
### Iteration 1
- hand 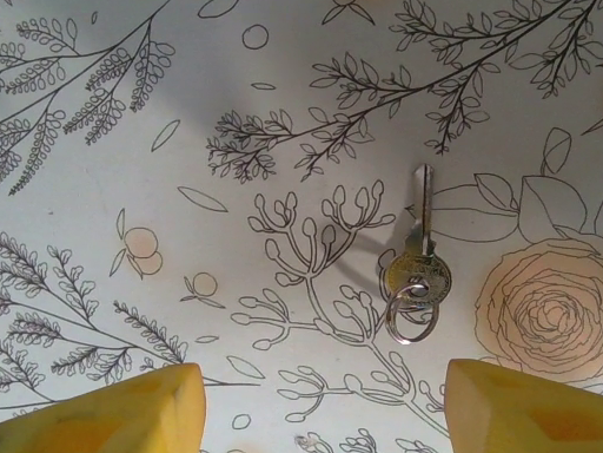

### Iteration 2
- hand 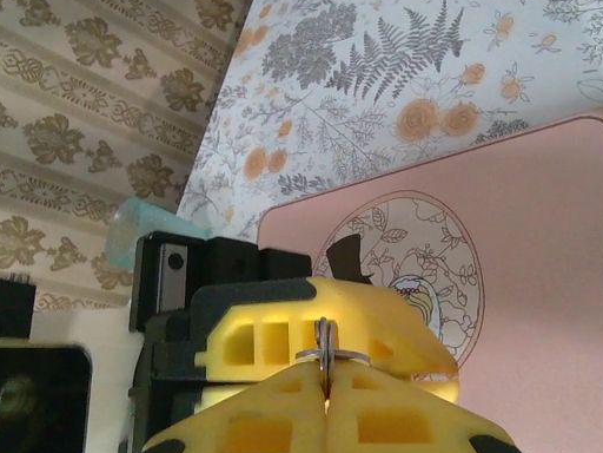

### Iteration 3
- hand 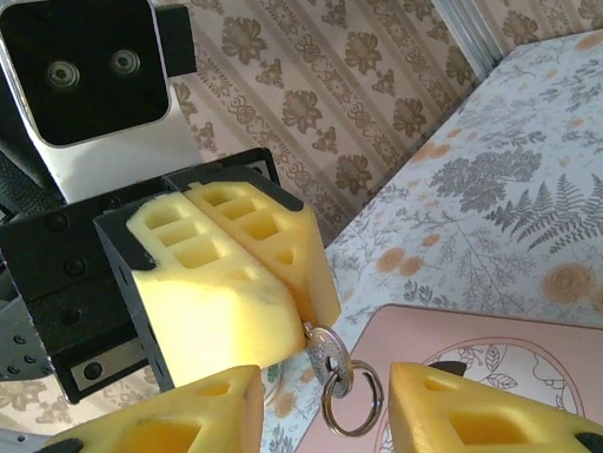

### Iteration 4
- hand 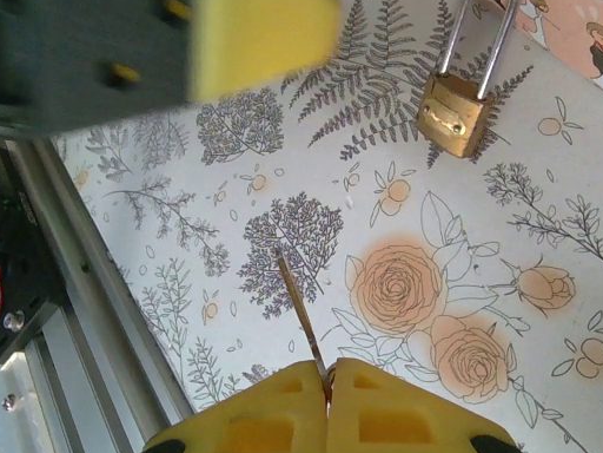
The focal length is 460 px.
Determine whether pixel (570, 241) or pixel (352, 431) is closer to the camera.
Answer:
pixel (352, 431)
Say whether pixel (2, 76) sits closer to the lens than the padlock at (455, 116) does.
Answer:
yes
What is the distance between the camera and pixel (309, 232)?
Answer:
22.6 centimetres
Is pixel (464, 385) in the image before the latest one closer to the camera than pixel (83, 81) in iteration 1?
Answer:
yes
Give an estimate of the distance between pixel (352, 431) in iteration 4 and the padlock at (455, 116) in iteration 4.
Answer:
14.7 centimetres
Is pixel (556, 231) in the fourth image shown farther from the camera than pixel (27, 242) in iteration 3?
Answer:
yes
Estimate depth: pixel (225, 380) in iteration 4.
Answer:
22.4 centimetres
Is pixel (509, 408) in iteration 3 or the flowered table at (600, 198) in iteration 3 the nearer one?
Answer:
pixel (509, 408) in iteration 3
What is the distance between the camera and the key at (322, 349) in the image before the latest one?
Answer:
9.9 centimetres
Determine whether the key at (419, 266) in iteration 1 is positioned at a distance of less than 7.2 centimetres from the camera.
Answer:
no
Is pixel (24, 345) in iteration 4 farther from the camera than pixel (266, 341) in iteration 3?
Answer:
yes
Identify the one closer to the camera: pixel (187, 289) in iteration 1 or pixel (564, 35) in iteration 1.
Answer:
pixel (564, 35) in iteration 1
